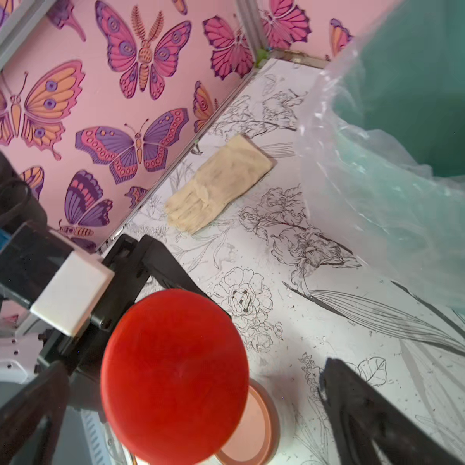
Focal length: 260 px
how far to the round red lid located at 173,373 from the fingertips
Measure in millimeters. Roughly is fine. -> 20
